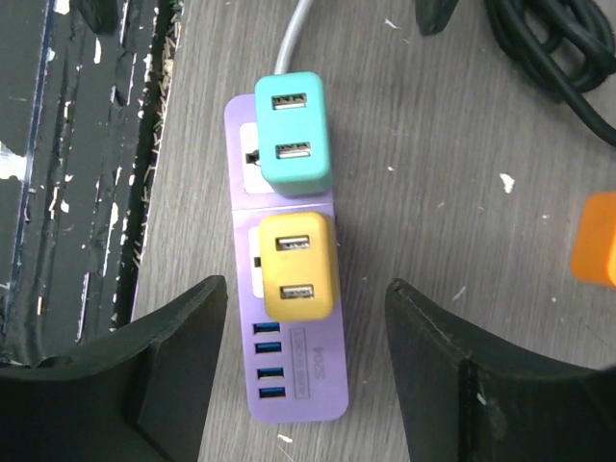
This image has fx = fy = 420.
What's the depth to point (x=95, y=173) in cm?
roughly 23.2cm

How far off is point (x=454, y=151) from whoever took this picture in cm?
roughly 22.3cm

camera to point (x=567, y=131) distance pls
(Unit: cm)
roughly 22.0cm

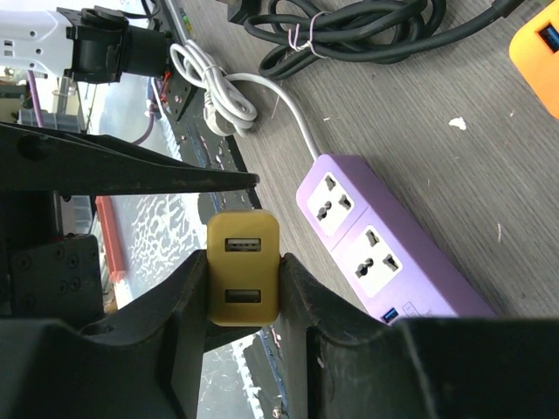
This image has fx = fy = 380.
What's the depth to point (x=410, y=296) in cm?
roughly 21.6cm

How far off is point (x=355, y=100) from whoever took this picture in cm?
roughly 28.0cm

camera to point (x=223, y=268) distance pls
(Unit: cm)
roughly 12.9cm

